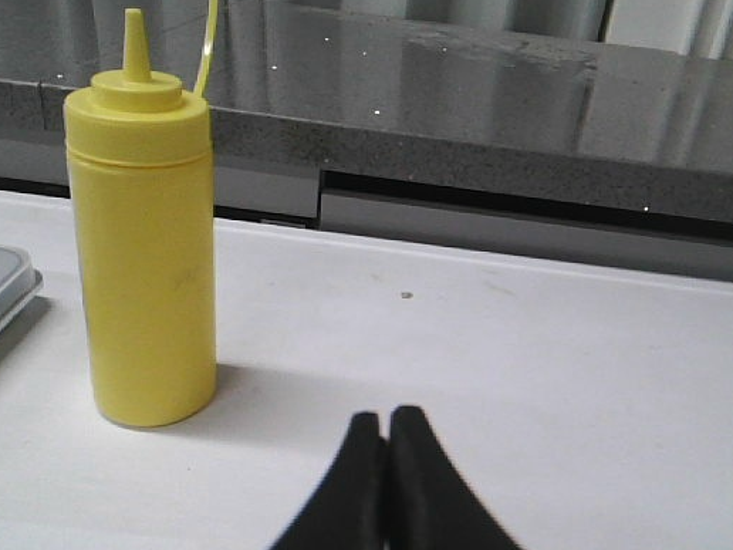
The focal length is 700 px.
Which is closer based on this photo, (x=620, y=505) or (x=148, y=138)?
(x=148, y=138)

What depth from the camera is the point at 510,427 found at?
389 mm

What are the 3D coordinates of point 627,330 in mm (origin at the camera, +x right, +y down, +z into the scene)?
(185, 39, 494)

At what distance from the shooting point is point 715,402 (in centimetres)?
42.7

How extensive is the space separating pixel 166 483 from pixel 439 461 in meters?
0.268

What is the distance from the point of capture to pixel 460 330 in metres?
0.475

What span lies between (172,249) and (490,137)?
1.044ft

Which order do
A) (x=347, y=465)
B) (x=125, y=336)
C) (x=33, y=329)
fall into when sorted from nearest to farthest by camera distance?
(x=347, y=465), (x=125, y=336), (x=33, y=329)

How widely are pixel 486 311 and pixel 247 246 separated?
195mm

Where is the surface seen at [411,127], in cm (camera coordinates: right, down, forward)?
(3.6, -11.8, 55.9)

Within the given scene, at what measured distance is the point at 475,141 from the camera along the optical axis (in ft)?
1.777

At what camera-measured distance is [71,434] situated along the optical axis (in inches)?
13.97

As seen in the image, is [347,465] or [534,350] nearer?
[347,465]

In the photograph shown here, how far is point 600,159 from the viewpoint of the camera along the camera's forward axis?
534mm

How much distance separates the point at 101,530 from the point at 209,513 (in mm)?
45

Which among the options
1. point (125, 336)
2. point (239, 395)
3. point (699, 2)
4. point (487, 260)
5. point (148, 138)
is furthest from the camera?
point (699, 2)

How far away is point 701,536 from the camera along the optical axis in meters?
0.330

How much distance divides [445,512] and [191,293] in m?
0.274

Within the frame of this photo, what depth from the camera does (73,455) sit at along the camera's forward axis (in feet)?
1.123

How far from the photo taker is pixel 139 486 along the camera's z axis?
1.077 feet

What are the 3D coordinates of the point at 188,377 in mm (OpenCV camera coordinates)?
(-91, 52, 361)

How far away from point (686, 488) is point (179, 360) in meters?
0.266

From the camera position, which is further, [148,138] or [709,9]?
[709,9]
